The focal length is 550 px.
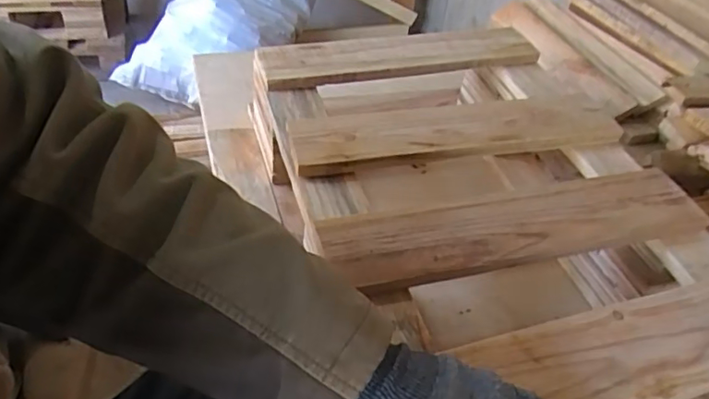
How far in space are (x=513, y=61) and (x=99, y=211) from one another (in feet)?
1.814

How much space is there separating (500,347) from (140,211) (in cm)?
24.7

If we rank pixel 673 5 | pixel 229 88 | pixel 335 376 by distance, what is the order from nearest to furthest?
pixel 335 376
pixel 229 88
pixel 673 5

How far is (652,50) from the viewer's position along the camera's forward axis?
2.804ft

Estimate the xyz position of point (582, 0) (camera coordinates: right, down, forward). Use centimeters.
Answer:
(42.4, -36.9, 101.7)

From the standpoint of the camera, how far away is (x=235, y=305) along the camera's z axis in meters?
0.285

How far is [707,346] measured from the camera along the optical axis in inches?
15.30

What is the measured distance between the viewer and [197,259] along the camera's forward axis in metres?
0.286

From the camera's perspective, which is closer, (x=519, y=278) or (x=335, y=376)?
(x=335, y=376)

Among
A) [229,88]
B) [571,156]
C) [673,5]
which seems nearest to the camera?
[571,156]

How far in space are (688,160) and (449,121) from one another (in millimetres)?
326

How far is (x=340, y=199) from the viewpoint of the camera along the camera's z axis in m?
0.490

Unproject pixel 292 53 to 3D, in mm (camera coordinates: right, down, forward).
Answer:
(-72, -170, 637)

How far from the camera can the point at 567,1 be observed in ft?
3.458

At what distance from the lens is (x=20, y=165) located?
265mm

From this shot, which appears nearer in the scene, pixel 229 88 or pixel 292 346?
pixel 292 346

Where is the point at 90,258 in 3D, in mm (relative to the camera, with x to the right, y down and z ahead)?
(-138, 31, 287)

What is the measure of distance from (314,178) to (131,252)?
239mm

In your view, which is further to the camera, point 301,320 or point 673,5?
point 673,5

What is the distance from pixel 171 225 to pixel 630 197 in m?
0.406

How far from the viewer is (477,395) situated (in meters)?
0.294

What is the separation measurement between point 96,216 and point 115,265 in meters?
0.030

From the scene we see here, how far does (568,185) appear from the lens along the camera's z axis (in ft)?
1.663
